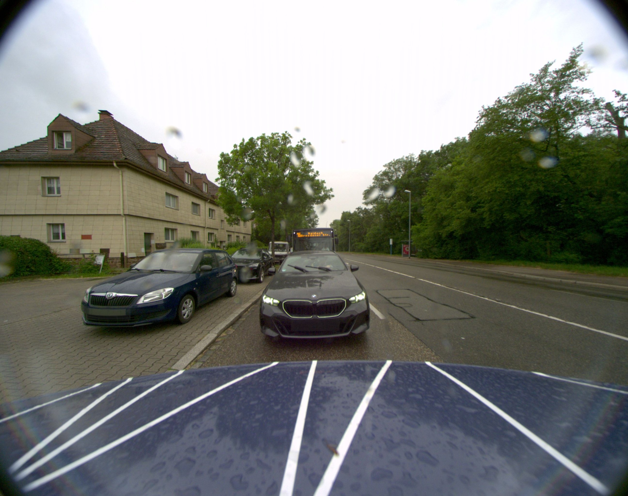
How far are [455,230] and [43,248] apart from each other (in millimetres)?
32711

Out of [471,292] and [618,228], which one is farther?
[618,228]

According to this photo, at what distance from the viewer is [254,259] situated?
1206 cm

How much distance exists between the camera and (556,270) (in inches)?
538

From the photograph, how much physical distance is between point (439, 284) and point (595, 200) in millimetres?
11855

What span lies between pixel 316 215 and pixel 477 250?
1018 inches

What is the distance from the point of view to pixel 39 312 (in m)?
5.43

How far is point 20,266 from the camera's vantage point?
1012 cm

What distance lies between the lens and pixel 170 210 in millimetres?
16895

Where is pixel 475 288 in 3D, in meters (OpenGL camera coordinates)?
(6.14, -1.44, -8.46)

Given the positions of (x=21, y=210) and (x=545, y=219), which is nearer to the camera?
(x=21, y=210)

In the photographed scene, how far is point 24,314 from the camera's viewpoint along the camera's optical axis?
5221 mm

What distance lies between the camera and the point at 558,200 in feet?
45.3

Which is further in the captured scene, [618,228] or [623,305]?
[618,228]

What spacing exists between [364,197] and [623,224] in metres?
45.9

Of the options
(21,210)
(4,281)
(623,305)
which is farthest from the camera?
(21,210)

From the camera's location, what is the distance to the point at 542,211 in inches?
599

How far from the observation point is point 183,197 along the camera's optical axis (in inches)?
733

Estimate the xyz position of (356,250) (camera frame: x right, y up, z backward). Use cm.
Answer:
(1403, 12, -7433)

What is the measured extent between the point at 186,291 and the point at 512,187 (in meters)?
18.8

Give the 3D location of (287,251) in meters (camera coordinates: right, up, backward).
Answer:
(-2.48, -0.12, -19.70)

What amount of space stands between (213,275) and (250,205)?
26.8 ft

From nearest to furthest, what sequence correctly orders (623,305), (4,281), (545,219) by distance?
(623,305)
(4,281)
(545,219)
